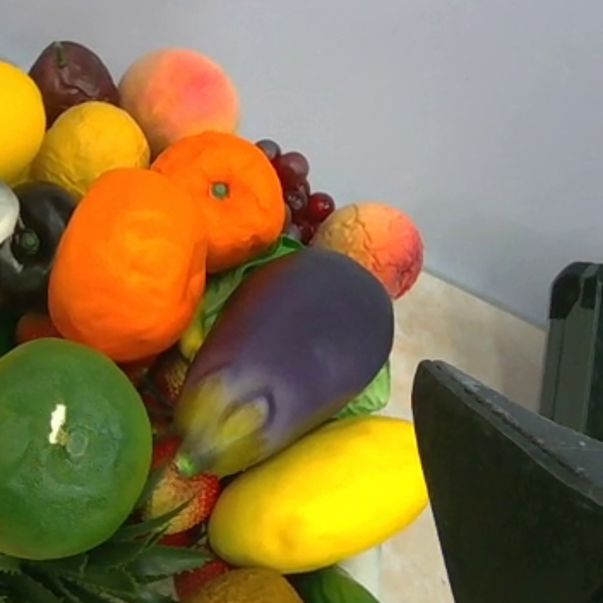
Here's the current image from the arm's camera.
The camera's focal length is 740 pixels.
I'm wondering whether the eggplant at 295,350 is less wide than 3 cm.
[a] No [b] Yes
[a]
How far does the eggplant at 295,350 lie from the point of view of this shot?
[a] 87.9 cm [b] 30.0 cm [c] 51.4 cm [d] 17.5 cm
[b]
